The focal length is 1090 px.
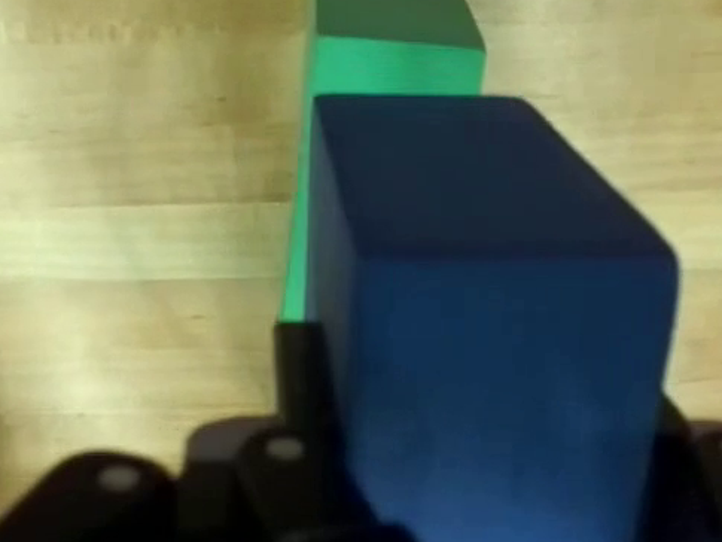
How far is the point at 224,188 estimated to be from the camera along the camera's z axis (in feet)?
1.07

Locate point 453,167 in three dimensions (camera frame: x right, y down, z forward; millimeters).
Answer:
(12, -14, 153)

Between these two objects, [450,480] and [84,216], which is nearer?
[450,480]

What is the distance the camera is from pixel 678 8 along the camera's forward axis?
0.30 metres

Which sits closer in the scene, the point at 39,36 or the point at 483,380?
the point at 483,380

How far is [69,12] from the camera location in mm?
296

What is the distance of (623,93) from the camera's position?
31.6 cm

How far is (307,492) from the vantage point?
0.12m

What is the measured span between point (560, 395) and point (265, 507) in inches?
1.55

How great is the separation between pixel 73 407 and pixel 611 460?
0.26 metres

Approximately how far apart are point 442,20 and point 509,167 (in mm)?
103

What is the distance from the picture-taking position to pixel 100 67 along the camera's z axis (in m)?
0.30

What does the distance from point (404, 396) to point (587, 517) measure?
0.03 meters

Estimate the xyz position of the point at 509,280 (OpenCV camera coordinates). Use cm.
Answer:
(1.7, 0.1, 12.6)

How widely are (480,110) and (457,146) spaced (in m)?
0.02

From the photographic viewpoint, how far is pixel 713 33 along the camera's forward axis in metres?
0.31

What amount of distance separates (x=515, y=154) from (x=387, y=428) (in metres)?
0.05

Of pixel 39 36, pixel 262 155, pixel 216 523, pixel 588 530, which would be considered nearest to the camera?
pixel 216 523

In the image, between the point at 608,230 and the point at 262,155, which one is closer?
the point at 608,230

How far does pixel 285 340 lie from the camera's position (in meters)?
0.16

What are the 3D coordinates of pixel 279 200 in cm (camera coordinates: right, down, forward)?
(-2.5, -2.1, 32.7)

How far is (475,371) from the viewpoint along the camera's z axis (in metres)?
0.13

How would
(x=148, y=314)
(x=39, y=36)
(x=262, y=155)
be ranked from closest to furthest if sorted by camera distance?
(x=39, y=36)
(x=262, y=155)
(x=148, y=314)
